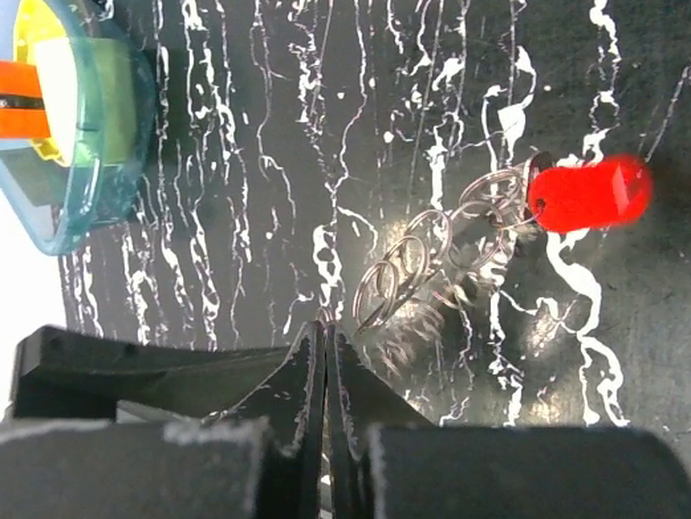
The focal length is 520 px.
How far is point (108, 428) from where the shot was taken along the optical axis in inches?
1.34

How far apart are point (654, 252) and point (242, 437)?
247 mm

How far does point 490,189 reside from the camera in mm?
283

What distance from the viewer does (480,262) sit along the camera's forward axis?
0.960 ft

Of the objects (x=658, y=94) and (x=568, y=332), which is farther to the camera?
(x=568, y=332)

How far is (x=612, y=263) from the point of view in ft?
0.81

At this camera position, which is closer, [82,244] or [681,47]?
[681,47]

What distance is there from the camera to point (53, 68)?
451 mm

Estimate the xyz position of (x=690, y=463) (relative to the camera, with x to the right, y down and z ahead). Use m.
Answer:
(0.156, 0.093, 0.236)

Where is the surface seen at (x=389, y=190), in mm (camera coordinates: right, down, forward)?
(27, -43, 328)

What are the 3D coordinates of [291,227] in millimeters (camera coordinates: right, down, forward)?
(-41, -24, 392)

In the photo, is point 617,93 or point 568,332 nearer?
point 617,93

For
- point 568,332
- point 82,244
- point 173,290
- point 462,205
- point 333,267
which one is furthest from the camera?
point 82,244

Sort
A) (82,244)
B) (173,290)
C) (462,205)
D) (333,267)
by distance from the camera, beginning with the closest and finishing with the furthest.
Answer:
(462,205) → (333,267) → (173,290) → (82,244)

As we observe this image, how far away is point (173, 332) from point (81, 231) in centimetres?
13.4

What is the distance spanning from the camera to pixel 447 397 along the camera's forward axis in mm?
320

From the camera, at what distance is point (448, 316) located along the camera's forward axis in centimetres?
31.1

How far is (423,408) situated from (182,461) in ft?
1.04

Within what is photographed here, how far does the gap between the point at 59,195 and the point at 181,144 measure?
0.723 feet

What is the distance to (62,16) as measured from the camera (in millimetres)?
418

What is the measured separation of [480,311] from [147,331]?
407 millimetres

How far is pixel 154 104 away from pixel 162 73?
0.03 metres

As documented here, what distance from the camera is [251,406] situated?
0.09 m
